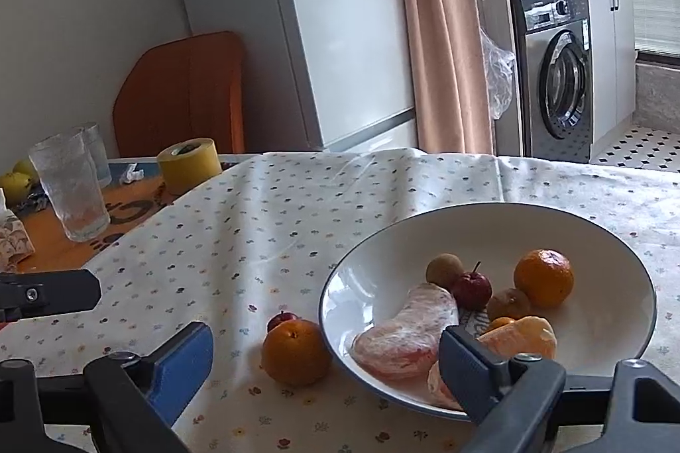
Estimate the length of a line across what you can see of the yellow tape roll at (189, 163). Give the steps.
Physical span ≈ 7.7 cm
Edges: (162, 176), (217, 155)
Span in pixels = sqrt((217 - 162)^2 + (176 - 155)^2) = 59 px
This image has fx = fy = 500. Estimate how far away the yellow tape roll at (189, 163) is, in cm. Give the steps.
Distance = focal length * physical span / span in pixels = 500 * 7.7 / 59 = 65.3 cm
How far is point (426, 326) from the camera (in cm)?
27.8
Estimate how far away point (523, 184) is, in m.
0.466
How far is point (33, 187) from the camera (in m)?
0.781
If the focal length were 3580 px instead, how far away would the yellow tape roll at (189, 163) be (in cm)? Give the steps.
Distance = focal length * physical span / span in pixels = 3580 * 7.7 / 59 = 467.2 cm
